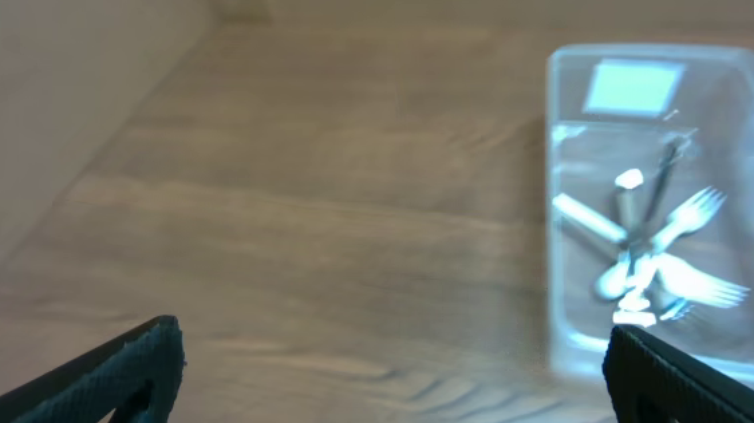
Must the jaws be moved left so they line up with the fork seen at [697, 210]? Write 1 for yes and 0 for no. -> 0
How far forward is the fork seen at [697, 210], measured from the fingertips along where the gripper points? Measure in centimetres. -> ~29.7 centimeters
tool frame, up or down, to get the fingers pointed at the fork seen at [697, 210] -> down
